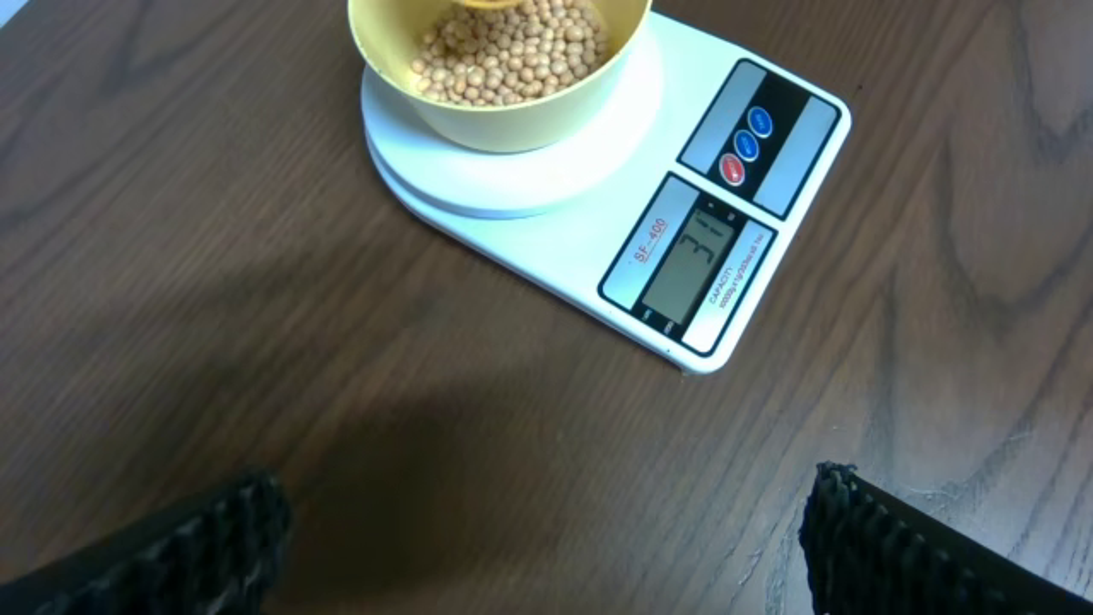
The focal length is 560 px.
For the pale yellow bowl seen at <525, 127> versus the display in the camera frame, the vertical direction is up.
Horizontally in the image, the pale yellow bowl seen at <525, 127> is, relative to the display, to the left.
the location of the display seen at <704, 241> relative to the scale seen at <642, 216>, in camera left/right, up/down, forward/back: 1.0 inches right, 0.5 inches down and 0.1 inches back
